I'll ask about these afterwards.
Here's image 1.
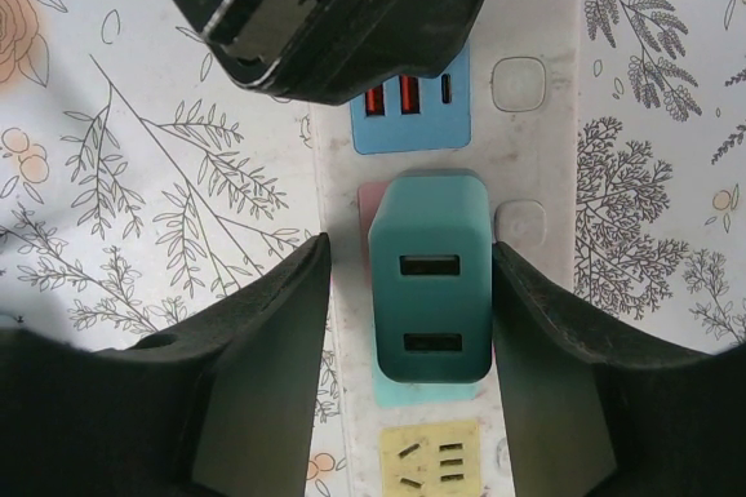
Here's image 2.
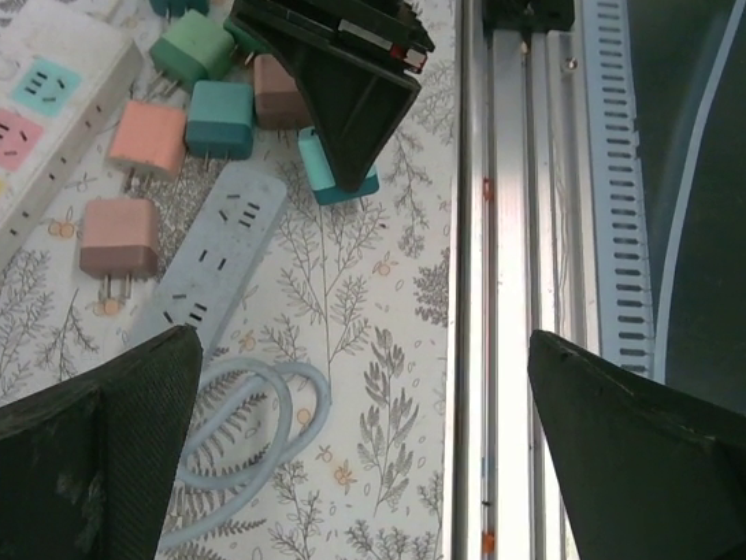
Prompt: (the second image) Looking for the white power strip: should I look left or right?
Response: left

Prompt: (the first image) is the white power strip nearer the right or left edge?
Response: right

